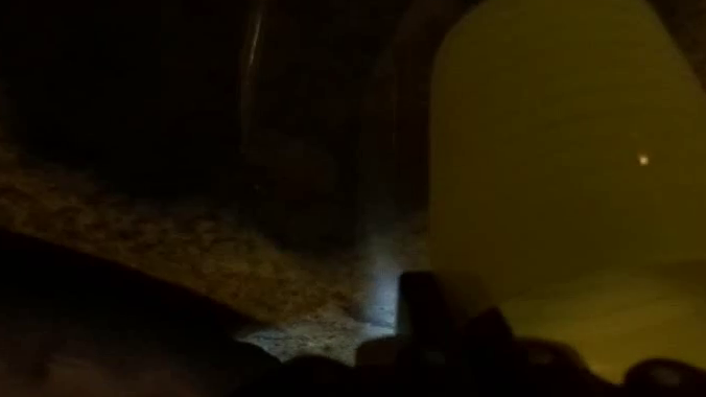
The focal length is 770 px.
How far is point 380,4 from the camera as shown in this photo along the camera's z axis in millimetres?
235

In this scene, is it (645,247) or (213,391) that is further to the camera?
(213,391)

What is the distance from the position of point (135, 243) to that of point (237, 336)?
7.7cm

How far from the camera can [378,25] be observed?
241mm

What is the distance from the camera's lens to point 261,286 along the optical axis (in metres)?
0.34

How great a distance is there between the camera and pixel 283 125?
272mm

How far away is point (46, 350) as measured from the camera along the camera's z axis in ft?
0.98

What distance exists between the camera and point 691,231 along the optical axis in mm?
140

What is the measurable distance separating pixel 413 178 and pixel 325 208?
0.122ft

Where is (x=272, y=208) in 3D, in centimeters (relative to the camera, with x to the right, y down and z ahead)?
(-3.2, 0.4, 30.2)

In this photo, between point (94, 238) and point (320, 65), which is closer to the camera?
point (320, 65)

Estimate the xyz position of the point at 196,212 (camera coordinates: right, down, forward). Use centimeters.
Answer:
(-6.3, 0.6, 30.6)

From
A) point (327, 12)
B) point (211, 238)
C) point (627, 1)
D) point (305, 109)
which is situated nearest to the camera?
point (627, 1)

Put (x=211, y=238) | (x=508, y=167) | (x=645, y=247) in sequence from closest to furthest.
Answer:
(x=645, y=247) < (x=508, y=167) < (x=211, y=238)

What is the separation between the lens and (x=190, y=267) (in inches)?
13.04

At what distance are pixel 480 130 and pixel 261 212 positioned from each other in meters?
0.15

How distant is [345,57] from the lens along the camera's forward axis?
9.83 inches

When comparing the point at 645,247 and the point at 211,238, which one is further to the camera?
the point at 211,238

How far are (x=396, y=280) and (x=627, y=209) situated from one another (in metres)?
0.20

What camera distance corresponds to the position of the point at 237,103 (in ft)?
0.87

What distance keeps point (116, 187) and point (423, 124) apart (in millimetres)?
122

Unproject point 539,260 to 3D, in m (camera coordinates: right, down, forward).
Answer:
(0.034, 0.012, 0.144)

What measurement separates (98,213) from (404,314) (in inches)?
7.56
